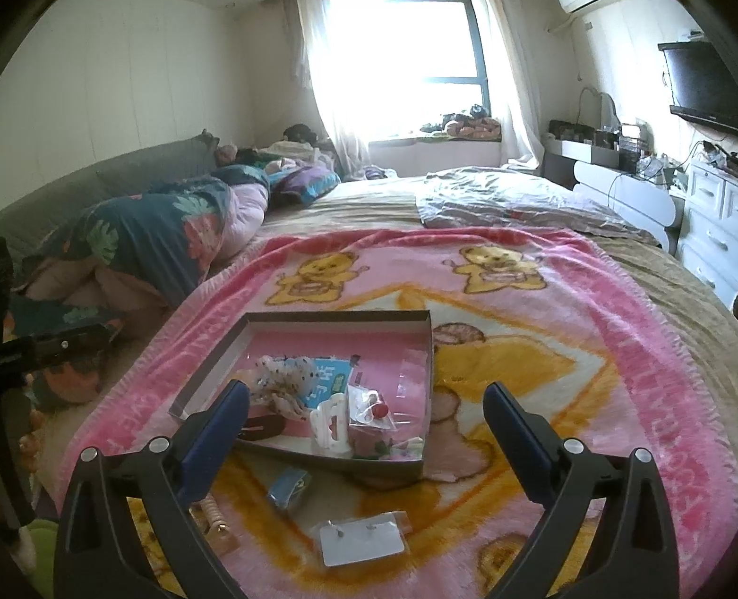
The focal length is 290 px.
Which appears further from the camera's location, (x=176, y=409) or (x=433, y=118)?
(x=433, y=118)

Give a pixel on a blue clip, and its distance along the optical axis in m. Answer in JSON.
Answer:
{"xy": [286, 490], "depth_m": 0.206}

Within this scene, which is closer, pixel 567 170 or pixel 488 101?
pixel 567 170

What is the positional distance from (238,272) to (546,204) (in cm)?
104.1

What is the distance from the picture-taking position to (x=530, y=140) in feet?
6.663

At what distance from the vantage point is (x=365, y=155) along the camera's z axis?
255.5 centimetres

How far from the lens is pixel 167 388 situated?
0.377m

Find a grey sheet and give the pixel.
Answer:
(510,197)

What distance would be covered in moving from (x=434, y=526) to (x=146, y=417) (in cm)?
41.6

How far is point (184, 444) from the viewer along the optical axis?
0.217ft

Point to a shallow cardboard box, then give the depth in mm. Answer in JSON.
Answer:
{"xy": [213, 358], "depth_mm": 377}

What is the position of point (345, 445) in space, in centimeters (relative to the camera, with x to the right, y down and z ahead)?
(-2.1, 13.5, 24.4)

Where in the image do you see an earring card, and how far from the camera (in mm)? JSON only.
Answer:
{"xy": [359, 542], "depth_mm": 170}

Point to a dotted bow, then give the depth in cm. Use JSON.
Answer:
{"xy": [286, 379], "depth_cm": 32.5}

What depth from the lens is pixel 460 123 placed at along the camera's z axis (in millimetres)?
2326

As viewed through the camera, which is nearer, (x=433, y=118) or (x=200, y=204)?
(x=200, y=204)

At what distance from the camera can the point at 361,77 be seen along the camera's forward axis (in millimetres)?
2364

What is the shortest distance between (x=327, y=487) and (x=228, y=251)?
732mm

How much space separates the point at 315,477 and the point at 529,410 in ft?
0.774

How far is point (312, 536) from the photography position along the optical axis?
0.604 feet

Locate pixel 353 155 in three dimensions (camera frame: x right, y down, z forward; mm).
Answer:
(-142, -1369, 2507)

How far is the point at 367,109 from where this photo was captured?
8.209ft
